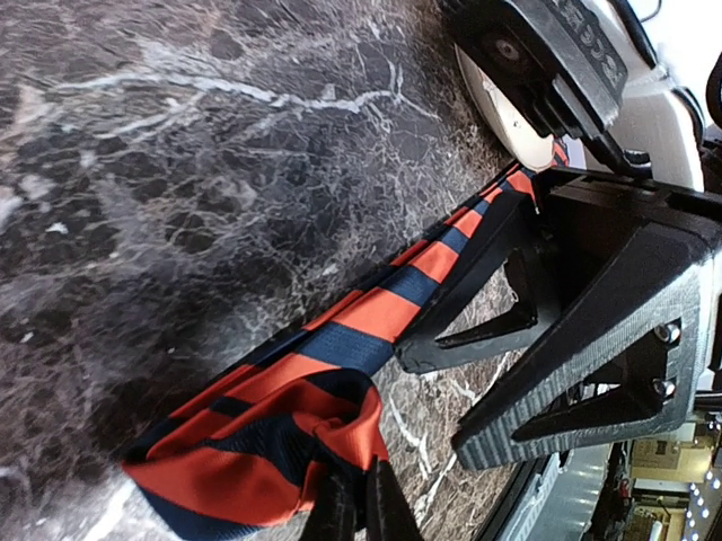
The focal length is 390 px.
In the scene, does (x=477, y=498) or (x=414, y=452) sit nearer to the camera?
(x=414, y=452)

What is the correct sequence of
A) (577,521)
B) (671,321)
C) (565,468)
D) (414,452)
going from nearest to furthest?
1. (671,321)
2. (414,452)
3. (565,468)
4. (577,521)

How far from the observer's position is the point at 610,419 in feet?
0.295

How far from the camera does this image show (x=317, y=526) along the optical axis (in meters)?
0.062

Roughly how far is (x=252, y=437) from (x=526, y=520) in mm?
381

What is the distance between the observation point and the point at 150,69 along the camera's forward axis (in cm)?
12.0

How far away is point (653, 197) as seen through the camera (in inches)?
3.60

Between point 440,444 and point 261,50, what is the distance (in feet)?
0.805

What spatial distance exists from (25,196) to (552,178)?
0.194m

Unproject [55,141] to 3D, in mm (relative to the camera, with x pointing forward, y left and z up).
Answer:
(97, 97, 43)

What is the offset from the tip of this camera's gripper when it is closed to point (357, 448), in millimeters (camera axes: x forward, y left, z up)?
(-9, 1, 13)

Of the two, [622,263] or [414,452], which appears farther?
[414,452]

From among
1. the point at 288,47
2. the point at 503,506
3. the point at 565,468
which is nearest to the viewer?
the point at 288,47

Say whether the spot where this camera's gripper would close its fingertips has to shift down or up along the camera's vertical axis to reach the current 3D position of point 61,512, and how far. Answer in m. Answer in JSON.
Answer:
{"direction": "down", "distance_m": 0.025}

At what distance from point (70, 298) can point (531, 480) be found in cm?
42.8

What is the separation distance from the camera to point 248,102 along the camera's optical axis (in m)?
0.150

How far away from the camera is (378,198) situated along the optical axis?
0.660ft

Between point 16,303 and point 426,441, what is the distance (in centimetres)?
21.8

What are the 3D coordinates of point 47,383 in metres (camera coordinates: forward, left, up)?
(0.091, 0.094, -0.035)

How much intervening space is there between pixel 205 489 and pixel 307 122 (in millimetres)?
155

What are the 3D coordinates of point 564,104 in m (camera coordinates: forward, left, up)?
(0.085, -0.056, 0.044)

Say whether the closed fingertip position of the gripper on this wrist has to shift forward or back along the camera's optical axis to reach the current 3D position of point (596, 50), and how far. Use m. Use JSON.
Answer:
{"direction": "back", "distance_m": 0.020}

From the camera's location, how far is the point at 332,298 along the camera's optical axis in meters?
0.175

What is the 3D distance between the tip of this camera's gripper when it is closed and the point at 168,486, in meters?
0.058

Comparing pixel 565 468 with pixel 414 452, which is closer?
pixel 414 452

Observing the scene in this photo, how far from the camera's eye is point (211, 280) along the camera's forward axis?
13.6 cm

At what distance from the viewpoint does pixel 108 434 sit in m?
0.103
